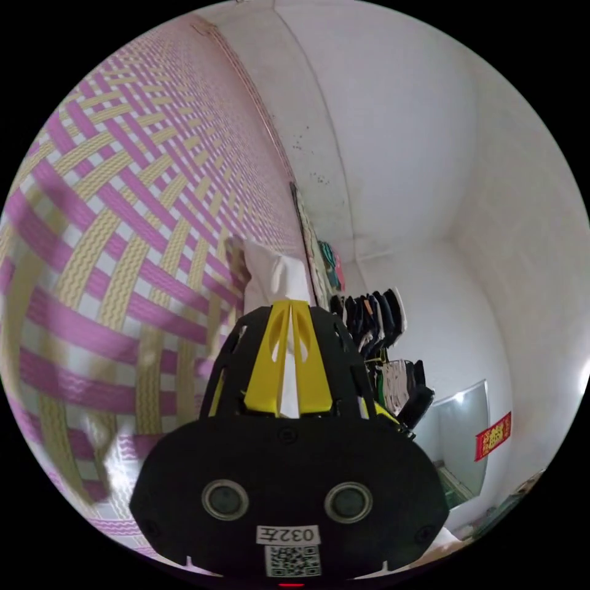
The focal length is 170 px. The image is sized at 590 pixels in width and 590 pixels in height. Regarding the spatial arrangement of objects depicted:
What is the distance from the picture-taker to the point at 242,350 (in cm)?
8.2

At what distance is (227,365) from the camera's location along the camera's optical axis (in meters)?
0.075

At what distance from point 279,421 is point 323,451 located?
0.69 inches

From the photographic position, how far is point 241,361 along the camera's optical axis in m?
0.077

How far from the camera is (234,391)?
2.53 inches

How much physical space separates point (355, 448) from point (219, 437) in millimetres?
44

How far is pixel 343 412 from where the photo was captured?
0.058 metres

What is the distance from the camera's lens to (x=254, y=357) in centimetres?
7.9

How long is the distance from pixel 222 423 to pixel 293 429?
2.5 cm

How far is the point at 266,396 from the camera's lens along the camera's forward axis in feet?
0.208

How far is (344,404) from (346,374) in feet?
0.048

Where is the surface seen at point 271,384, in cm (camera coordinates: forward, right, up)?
(6.8, -1.1, -3.5)

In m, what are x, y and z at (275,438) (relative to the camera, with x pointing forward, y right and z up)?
(0.044, -0.007, -0.044)

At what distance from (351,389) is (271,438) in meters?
0.039

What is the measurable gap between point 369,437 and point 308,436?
21mm

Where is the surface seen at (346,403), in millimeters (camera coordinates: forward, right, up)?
(61, 20, -41)

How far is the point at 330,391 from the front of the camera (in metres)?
0.066

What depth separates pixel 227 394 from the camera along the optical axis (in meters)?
0.063
